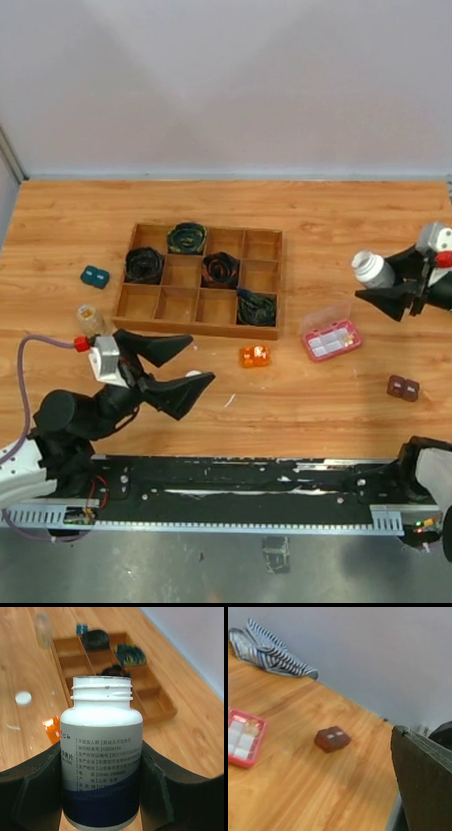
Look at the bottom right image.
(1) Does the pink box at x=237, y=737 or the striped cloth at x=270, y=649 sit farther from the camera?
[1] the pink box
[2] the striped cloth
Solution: [2]
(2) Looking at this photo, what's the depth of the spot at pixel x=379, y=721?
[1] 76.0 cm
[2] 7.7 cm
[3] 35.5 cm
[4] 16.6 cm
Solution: [1]
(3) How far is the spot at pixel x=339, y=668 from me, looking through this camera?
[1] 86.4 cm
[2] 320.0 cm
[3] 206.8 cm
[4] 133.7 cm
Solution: [1]
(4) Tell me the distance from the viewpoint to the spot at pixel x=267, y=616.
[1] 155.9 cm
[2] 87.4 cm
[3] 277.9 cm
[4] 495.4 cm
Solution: [2]
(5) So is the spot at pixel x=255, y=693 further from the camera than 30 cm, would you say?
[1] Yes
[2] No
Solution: [1]
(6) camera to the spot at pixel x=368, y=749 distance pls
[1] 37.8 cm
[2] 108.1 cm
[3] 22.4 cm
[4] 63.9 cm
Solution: [4]
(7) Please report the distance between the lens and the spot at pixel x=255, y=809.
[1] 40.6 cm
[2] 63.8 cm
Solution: [1]
